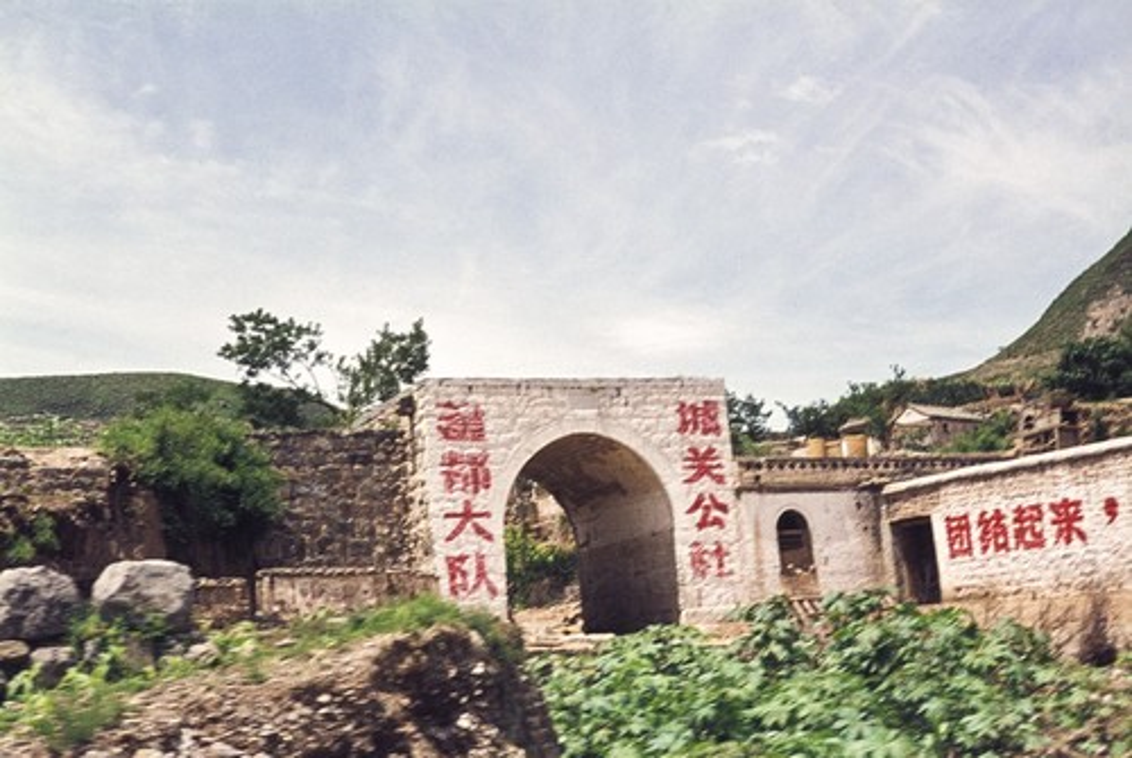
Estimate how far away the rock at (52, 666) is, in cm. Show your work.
Endpoints: (30, 661), (74, 661)
Real size ≈ 27.1 cm
Apparent size = 74 - 30 = 44 px
Focal length ≈ 1350 px
Distance from the camera = focal length * real size / apparent size = 1350 * 27.1 / 44 = 831.5 cm
